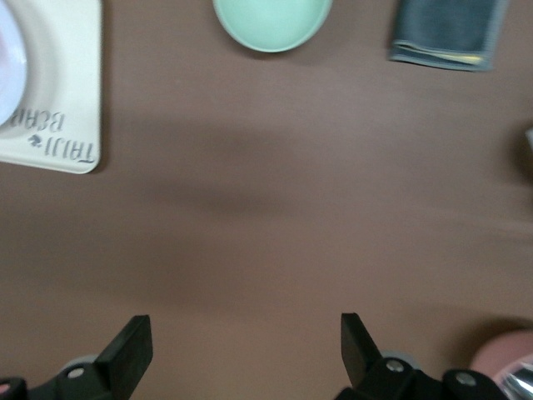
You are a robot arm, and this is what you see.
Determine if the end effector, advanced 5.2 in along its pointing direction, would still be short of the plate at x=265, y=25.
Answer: Yep
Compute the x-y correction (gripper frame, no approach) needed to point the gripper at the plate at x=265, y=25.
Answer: 0.4 in to the right, 10.0 in up
